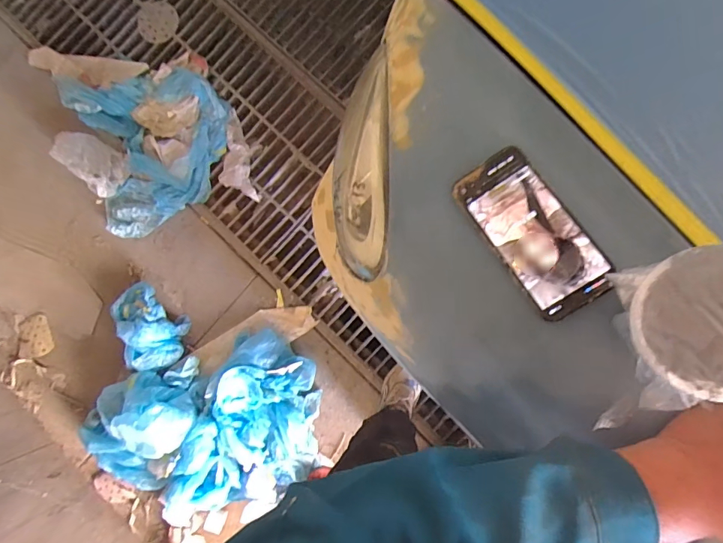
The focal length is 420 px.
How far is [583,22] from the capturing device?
41.9 cm

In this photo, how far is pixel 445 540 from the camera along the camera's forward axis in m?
0.252

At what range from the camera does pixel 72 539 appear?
122.6 cm

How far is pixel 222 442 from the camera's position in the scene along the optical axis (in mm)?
1303

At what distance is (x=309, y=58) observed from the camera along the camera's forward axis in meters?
1.424

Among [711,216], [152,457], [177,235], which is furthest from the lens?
[177,235]

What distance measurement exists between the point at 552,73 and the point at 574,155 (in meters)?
0.088

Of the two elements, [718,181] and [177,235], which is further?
[177,235]

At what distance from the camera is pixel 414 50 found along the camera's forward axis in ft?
1.627

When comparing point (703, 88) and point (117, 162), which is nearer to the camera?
point (703, 88)

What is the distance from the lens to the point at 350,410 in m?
1.375

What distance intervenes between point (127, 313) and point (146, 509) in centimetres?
66.3

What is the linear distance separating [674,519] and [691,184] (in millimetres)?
266

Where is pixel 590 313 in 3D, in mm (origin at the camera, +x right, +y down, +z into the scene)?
(202, 37, 375)

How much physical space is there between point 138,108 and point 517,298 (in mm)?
1461

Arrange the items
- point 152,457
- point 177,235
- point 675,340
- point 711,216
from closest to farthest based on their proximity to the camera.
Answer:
point 675,340 → point 711,216 → point 152,457 → point 177,235

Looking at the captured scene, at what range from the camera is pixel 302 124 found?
1428mm

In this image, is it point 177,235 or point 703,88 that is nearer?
point 703,88

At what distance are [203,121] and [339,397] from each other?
3.304 feet

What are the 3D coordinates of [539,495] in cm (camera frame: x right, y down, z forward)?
(12.0, 15.1, 28.6)

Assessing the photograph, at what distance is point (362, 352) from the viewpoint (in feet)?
4.483

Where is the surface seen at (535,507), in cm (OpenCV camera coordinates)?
(11.5, 15.6, 28.1)

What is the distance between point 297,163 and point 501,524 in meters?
1.287
